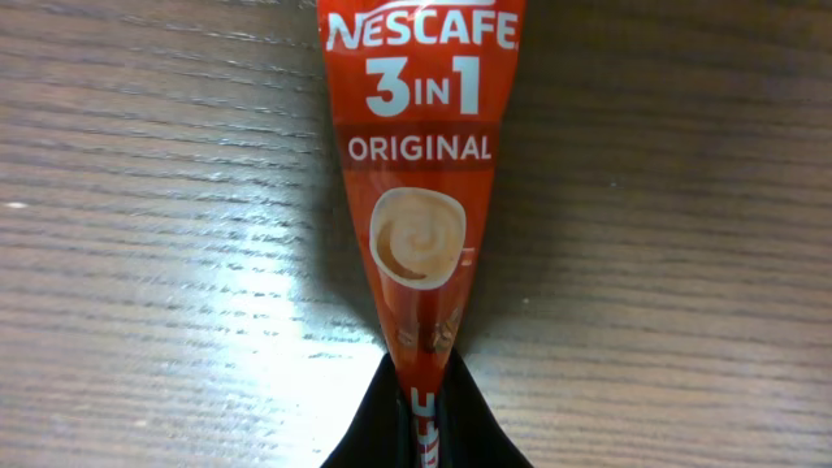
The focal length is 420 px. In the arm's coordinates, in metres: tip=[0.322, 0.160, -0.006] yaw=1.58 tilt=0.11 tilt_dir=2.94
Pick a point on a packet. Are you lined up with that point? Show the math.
Packet: pixel (420, 53)
Where the gripper would land: (411, 387)
Gap right in the picture: about 0.001 m
Gap up in the picture: about 0.068 m
Picture right, in the arm's axes = (cos(yaw), sin(yaw)) = (cos(1.58), sin(1.58)) = (-0.009, 1.000)
Picture up, in the arm's axes = (-sin(yaw), cos(yaw)) = (-1.000, -0.009)
Move = gap right * picture right + gap up * picture up = 0.001 * (-0.009, 1.000) + 0.068 * (-1.000, -0.009) = (-0.068, 0.000) m
Target = tip + move = (0.322, 0.160) + (-0.068, 0.000) = (0.254, 0.160) m
Distance to move = sqrt((-0.068)^2 + 0.000^2) = 0.068 m
Lined up (within 0.02 m)? 0.068 >= 0.02, so no
